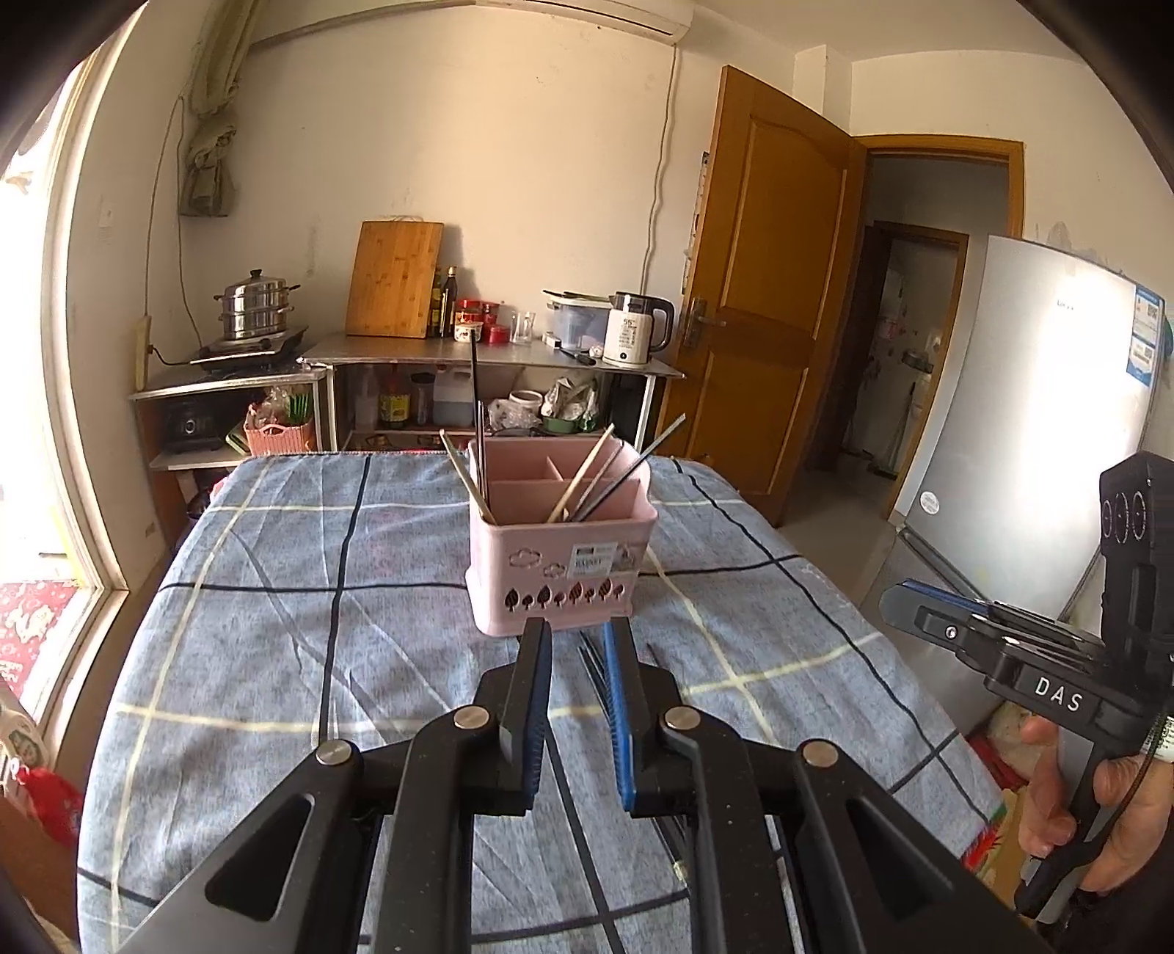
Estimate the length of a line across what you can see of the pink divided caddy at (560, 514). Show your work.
Physical span ≈ 17.2 cm
Edges: (559, 437), (563, 628)
Span in pixels = √((563 - 559)² + (628 - 437)²) = 191 px
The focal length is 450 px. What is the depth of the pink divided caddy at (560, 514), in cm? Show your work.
Distance from the camera = focal length × physical span / span in pixels = 450 × 17.2 / 191 = 40.5 cm
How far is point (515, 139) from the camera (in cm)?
122.7
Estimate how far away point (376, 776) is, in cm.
6.6
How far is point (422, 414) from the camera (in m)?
1.563
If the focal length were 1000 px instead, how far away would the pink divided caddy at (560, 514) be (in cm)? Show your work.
Distance from the camera = focal length × physical span / span in pixels = 1000 × 17.2 / 191 = 90.1 cm
